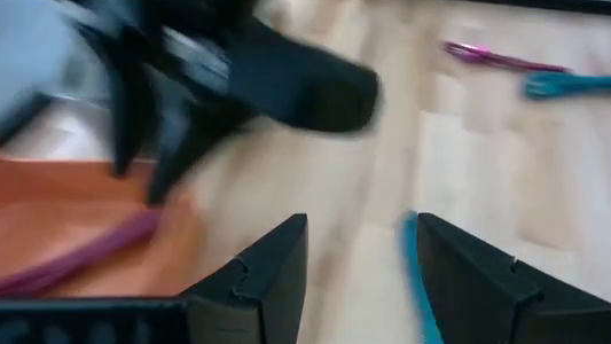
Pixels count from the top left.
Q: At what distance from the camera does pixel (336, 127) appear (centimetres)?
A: About 13.5cm.
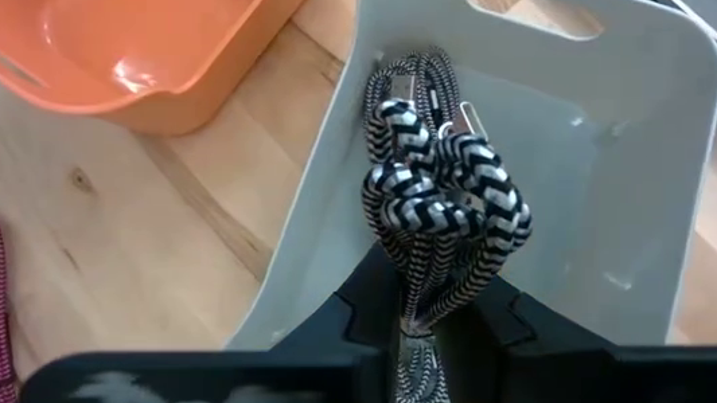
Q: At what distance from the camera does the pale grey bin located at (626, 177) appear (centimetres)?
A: About 18.5cm.
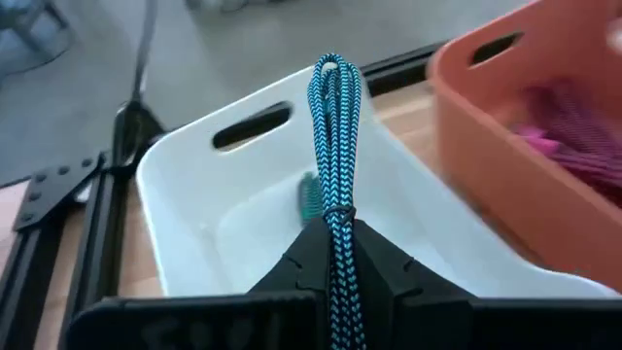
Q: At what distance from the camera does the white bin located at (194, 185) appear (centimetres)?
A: About 19.9cm.
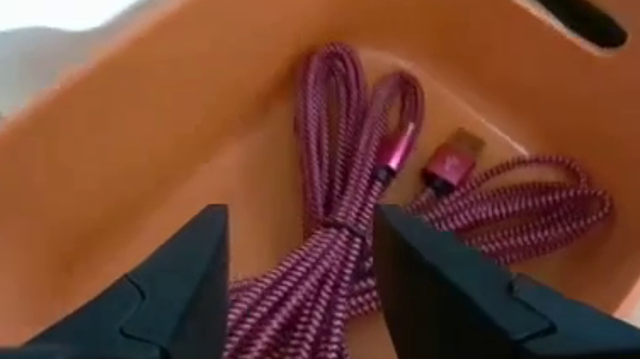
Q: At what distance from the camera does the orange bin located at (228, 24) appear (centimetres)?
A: About 16.7cm.
